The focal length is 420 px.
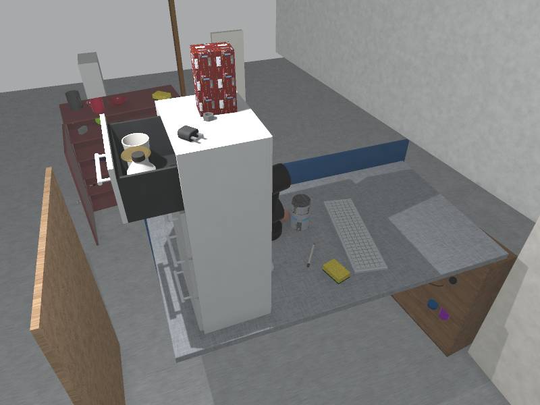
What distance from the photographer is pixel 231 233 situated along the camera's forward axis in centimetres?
113.7

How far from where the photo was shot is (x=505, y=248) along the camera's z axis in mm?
1917

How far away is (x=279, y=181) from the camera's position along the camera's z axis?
1.514m

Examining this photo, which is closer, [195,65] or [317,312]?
[195,65]

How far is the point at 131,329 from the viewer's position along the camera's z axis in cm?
236.2

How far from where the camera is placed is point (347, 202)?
1876 mm

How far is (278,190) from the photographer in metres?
1.534

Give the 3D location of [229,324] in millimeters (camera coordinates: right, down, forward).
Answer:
(-135, 403, 1374)

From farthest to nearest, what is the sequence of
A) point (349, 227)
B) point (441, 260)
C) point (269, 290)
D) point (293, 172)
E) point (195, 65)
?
point (293, 172) > point (349, 227) > point (441, 260) > point (269, 290) > point (195, 65)

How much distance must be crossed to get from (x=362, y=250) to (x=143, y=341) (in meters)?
1.383

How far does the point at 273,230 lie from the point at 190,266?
0.589 meters

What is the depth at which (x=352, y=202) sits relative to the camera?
1885 millimetres

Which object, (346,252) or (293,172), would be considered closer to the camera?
(346,252)

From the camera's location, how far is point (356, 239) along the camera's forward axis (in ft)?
5.539

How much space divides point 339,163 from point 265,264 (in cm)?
93.3

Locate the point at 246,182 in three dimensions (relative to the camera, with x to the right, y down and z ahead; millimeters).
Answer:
(-61, -50, 1052)

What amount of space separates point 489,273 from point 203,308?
1300mm
